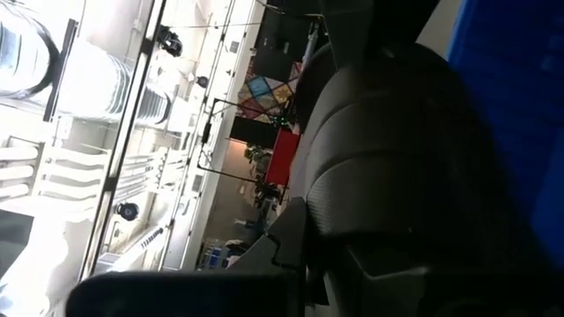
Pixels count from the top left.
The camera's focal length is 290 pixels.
What's the distance between the point at <207, 86> and the point at <185, 142> in m? -> 0.90 metres
Please tell me the depth of the point at <174, 240> as seen from the camera. Use m. -> 4.45 metres
Can you tell how far the point at <158, 195> is from the camera in m? -> 4.36 metres
How far does the point at <66, 51> lie from the point of view of this shot in m? -> 2.07 metres
I'd like the distance from the camera to the point at <426, 121>. Use m. -> 0.10 metres
At what distance from the camera does the point at <207, 86> appear in m? -> 4.28 metres
what is distance of the point at <170, 182> to the camera
Use m. -> 4.36 metres
Next, the distance between the point at <66, 51> and the point at <170, 182>. Use m. -> 2.56 metres
